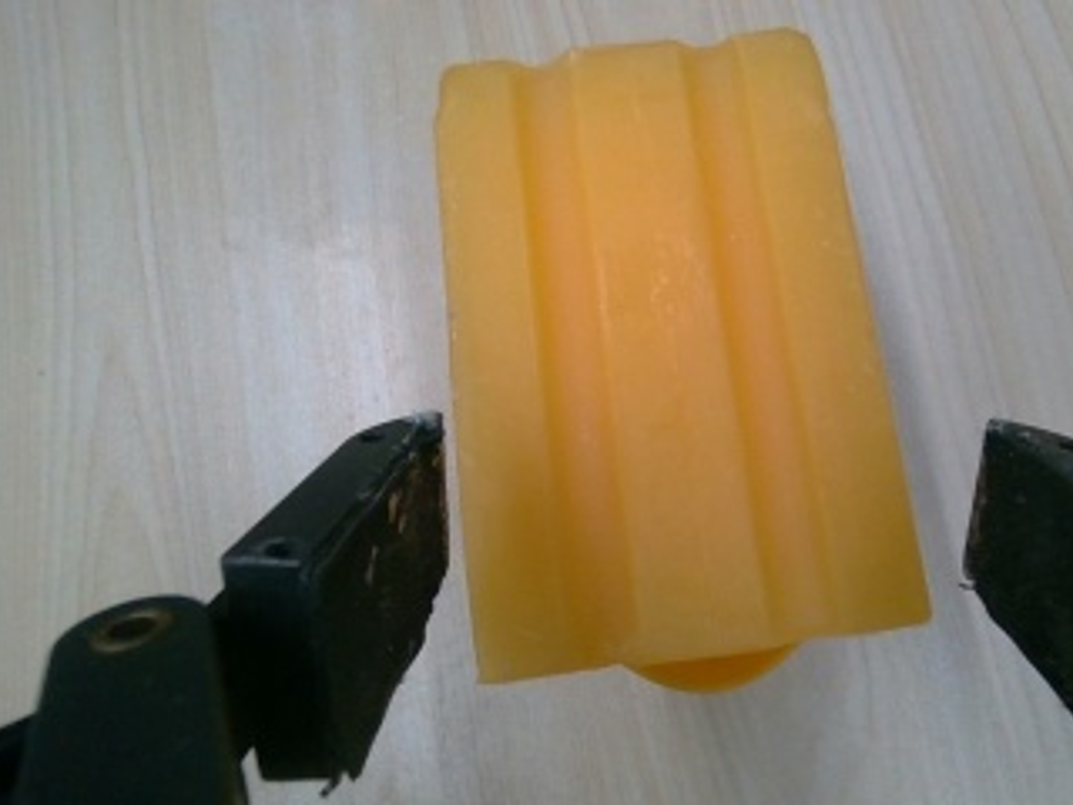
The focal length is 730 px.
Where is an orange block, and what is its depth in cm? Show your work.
Pixel: (689, 521)
Edge pixels: (454, 390), (877, 343)
Size in the image = √((877 − 454)² + (390 − 343)²) = 426 px
Actual size ≈ 7.1 cm
Depth = focal length × actual size ÷ size in the image = 730 × 7.1 ÷ 426 = 12.2 cm
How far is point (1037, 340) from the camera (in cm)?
20.9
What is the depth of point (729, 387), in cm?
12.0
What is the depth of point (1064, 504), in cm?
8.0
